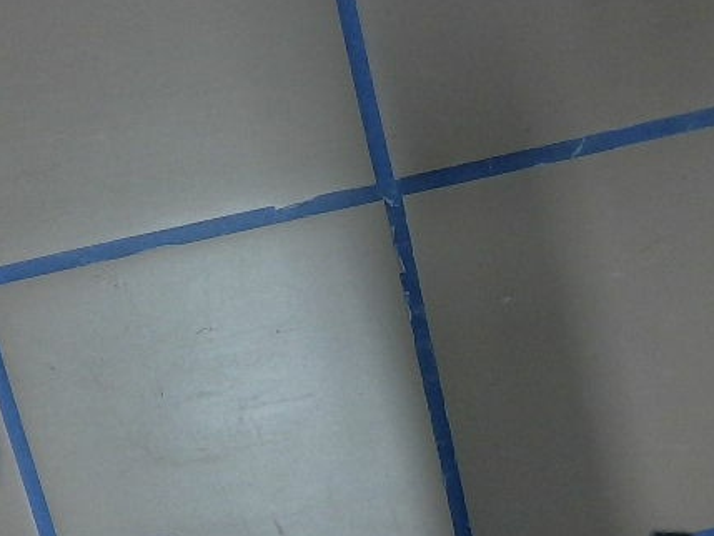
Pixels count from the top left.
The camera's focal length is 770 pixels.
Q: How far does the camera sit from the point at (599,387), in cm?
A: 44 cm.
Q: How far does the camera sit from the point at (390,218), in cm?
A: 42 cm.
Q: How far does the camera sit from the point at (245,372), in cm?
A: 44 cm.
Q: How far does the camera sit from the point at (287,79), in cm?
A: 41 cm.
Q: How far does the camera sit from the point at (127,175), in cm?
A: 42 cm.
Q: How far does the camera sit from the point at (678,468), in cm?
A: 45 cm.
